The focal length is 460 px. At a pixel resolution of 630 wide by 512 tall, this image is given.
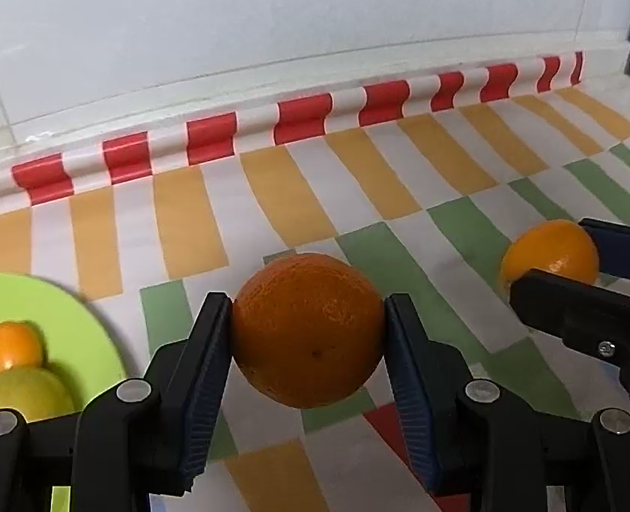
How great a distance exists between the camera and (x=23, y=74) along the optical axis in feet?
0.86

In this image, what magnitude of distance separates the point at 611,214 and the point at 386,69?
8.97 inches

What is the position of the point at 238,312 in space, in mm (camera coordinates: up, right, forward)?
(-14, -18, 110)

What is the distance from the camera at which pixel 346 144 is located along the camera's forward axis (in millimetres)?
366

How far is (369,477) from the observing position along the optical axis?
195mm

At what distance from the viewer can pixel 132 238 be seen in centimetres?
29.4

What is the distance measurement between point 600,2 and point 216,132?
47.9cm

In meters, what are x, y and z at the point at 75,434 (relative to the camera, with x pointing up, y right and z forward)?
(-0.032, -0.040, 0.066)

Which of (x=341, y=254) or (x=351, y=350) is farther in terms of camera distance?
(x=341, y=254)

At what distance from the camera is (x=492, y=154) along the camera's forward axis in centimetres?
36.2

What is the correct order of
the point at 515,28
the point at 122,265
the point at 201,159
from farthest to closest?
1. the point at 515,28
2. the point at 201,159
3. the point at 122,265

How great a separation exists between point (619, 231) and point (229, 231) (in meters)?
0.23

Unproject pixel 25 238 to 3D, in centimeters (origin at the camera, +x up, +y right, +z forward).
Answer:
(0.6, -21.1, 29.0)

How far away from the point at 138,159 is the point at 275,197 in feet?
0.36

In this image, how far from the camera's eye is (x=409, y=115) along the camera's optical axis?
1.299 feet

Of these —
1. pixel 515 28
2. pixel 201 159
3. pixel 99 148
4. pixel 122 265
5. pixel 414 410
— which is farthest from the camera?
pixel 515 28

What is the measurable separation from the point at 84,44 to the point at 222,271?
0.19 m

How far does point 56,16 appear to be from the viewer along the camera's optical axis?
0.798 feet

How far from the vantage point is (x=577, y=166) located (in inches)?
13.90

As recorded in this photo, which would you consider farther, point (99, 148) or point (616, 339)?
point (99, 148)

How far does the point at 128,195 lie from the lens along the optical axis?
1.058 ft

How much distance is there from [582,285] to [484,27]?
361mm

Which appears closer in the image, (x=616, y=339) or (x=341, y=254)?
(x=616, y=339)
